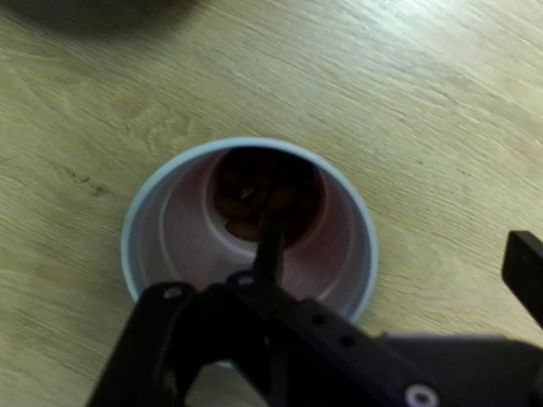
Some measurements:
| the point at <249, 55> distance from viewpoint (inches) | 10.0 |
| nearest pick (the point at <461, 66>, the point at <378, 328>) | point at <461, 66> |
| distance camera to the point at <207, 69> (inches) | 10.2 |
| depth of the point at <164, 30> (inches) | 10.0 |
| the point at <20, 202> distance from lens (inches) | 11.4 |
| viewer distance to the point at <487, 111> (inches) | 10.1 |
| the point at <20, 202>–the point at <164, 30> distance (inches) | 5.9 |
